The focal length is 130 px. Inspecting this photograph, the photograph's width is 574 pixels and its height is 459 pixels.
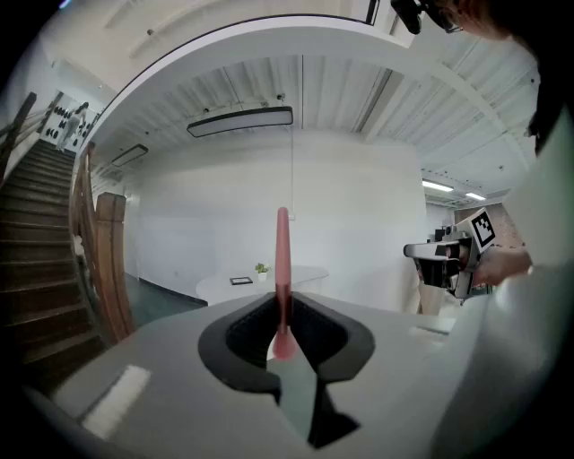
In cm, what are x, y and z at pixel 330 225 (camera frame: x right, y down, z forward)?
(55.9, -1.6, 157.4)

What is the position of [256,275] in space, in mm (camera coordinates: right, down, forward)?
(-231, 420, 1106)

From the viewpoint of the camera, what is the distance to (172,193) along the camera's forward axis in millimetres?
1834

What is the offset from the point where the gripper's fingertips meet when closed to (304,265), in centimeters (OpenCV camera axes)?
(23.6, 41.3, 145.3)

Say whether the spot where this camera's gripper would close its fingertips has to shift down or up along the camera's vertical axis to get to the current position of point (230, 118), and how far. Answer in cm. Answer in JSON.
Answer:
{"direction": "up", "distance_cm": 114.5}

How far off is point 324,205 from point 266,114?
1.17 meters

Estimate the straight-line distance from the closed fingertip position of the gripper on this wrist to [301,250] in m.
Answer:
1.50

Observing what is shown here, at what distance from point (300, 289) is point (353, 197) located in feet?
4.12

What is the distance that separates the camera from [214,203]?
1.74 m

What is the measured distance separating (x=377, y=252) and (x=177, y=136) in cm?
342.0

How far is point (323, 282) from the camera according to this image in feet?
5.02

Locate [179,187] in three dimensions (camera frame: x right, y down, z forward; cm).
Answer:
(-168.1, -63.1, 182.4)

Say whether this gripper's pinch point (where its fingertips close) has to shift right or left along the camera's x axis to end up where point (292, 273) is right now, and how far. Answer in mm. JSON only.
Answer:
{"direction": "right", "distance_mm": 75}

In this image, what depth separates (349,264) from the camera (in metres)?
1.52

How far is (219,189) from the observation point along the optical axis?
5.724ft

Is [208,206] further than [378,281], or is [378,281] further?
[208,206]

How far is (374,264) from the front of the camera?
4.885ft

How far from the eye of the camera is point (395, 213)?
150.5cm

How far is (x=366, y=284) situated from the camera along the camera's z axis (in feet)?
4.85

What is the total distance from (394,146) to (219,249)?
299.8 cm

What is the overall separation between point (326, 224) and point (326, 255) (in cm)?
36.6

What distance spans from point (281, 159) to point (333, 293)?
6.087 ft

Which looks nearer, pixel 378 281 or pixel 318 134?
pixel 378 281

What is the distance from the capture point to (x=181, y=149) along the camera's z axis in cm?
189.1
